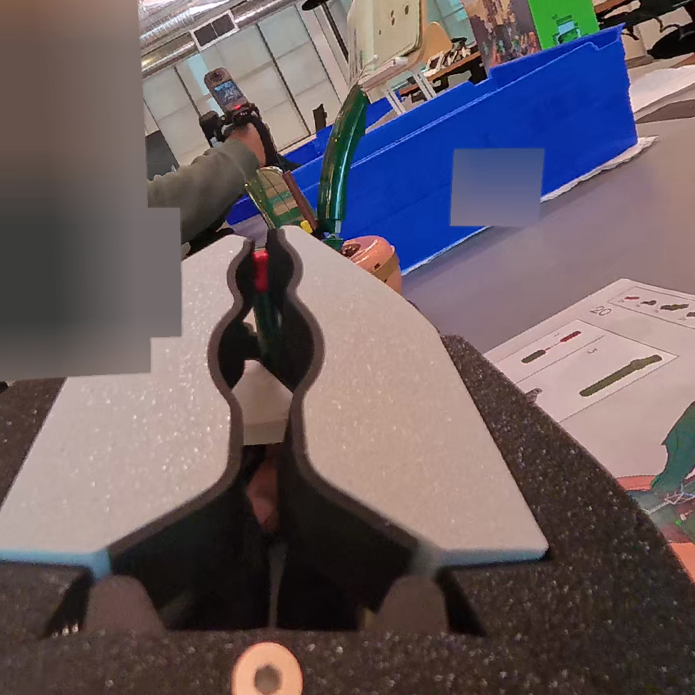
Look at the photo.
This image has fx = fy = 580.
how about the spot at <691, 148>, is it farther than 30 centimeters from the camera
yes
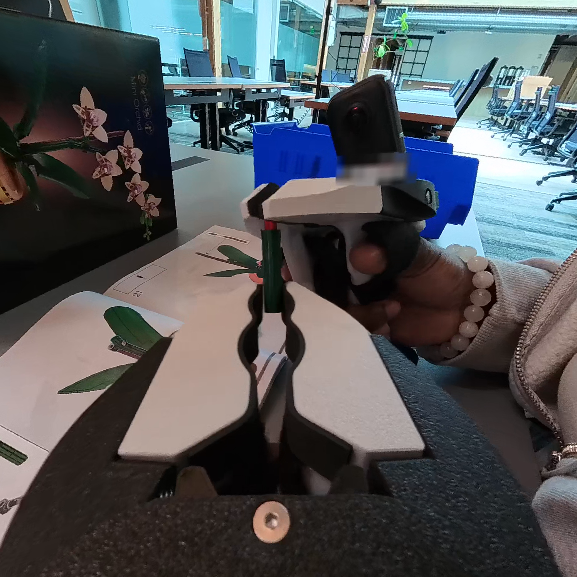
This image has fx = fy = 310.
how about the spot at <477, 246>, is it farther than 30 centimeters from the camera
yes
